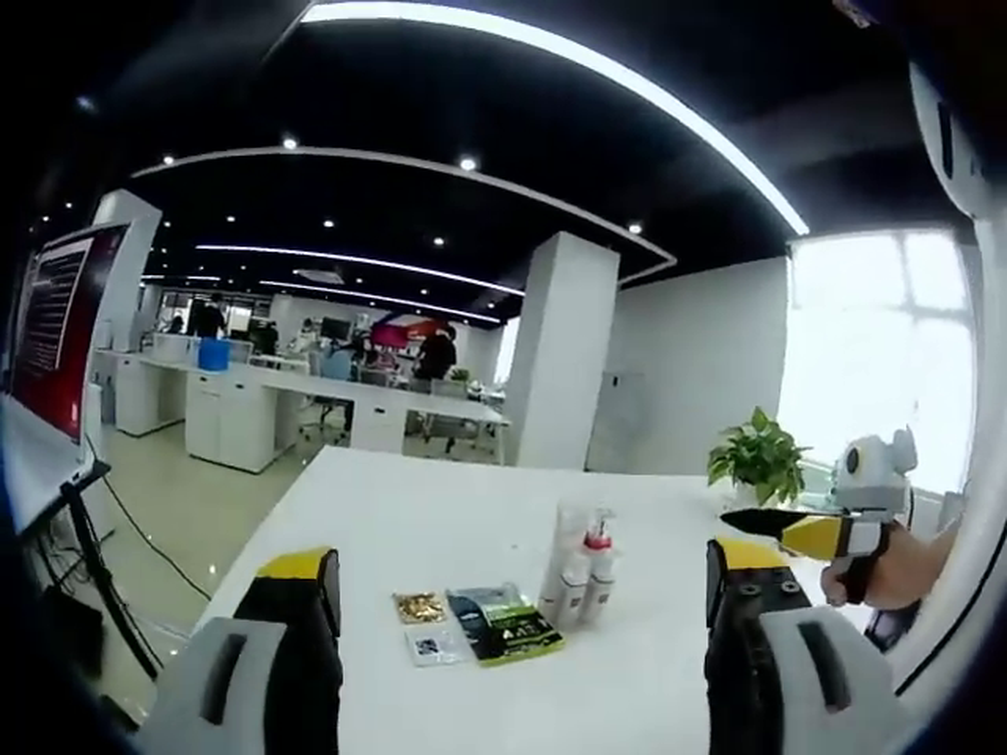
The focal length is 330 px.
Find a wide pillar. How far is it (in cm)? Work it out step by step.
Location: (560, 349)
Opposite edges: (516, 344), (605, 361)
Span in the image = sqrt((605 - 516)**2 + (361 - 344)**2) = 91 px
Real span ~ 85.3 cm
Depth = focal length * real span / span in the image = 330 * 85.3 / 91 = 309.3 cm
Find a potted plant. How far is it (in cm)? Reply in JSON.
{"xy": [757, 455], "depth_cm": 85.3}
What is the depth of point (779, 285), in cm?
198.1
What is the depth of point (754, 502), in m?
0.835
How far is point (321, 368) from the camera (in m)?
3.195
